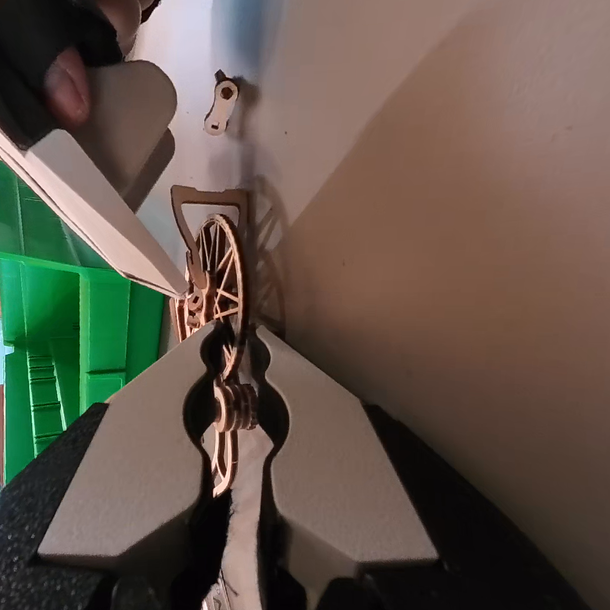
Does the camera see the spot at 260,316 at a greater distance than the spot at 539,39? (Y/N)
Y
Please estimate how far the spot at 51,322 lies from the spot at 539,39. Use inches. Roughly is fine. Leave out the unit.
20
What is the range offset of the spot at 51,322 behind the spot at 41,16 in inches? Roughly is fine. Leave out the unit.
13
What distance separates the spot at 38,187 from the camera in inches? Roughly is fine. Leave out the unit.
6
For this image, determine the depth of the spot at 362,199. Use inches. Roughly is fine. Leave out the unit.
5
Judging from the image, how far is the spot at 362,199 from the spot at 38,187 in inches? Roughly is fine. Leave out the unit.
5
